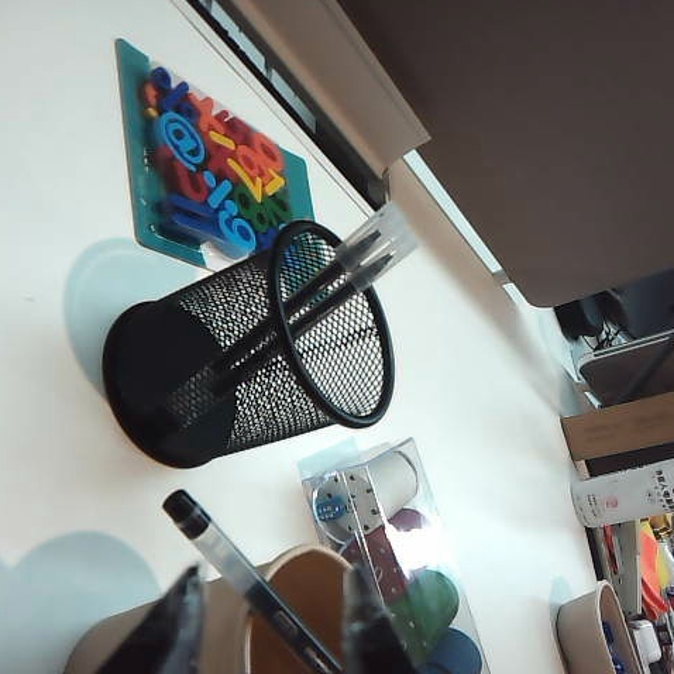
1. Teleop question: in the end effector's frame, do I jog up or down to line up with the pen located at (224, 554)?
down
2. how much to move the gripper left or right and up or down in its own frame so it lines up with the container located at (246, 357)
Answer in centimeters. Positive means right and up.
[-2.7, -4.5]
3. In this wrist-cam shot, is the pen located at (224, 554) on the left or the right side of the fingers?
left
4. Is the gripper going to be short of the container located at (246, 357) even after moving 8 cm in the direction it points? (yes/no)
Yes
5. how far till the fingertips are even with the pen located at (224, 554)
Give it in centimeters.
5.3
